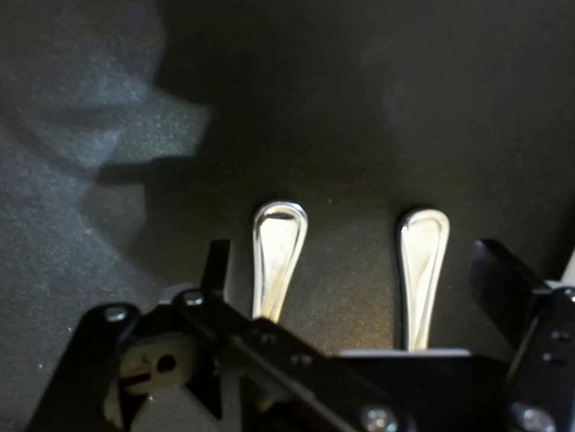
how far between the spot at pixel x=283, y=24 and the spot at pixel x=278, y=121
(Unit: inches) 1.4 in
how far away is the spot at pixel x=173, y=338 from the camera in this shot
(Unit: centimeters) 11.1 cm
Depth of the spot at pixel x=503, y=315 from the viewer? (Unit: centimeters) 14.0 cm
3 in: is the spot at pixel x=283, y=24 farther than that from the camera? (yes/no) yes
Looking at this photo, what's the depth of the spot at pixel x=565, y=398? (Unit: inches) 2.9 in
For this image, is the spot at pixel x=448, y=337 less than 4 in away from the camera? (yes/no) no
